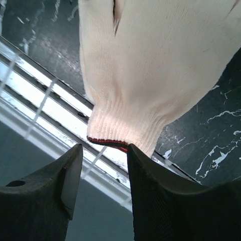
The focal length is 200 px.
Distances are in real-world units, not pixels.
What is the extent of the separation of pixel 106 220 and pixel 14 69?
0.781 ft

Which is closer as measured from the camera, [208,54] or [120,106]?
[208,54]

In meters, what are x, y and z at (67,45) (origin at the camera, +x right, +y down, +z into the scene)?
(-0.053, -0.076, 0.195)

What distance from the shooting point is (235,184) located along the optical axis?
3.4cm

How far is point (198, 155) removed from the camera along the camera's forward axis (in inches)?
8.86

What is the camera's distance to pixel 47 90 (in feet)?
0.714

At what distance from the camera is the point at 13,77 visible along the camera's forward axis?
8.53 inches

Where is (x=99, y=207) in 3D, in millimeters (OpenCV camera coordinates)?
(-30, 123, 276)

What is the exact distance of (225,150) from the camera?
21.8 cm

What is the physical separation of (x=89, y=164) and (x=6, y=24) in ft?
0.600

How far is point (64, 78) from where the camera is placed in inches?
8.26

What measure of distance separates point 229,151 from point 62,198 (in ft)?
0.650

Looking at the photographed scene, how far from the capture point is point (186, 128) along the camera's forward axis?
8.43 inches

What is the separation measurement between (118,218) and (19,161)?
162mm

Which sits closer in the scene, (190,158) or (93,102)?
(93,102)

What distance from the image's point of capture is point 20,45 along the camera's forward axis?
20.1 centimetres
